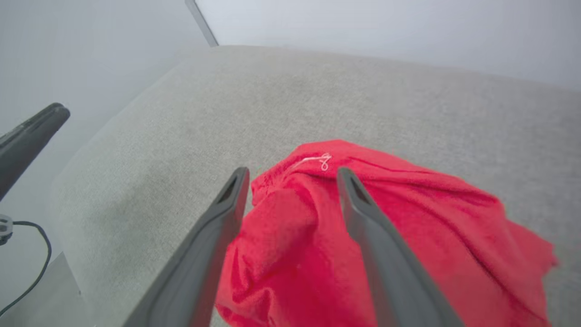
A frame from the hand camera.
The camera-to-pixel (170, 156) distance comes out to 317 mm.
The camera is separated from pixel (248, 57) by 463 mm.
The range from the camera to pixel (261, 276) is 134 mm.
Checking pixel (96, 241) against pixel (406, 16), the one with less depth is pixel (96, 241).
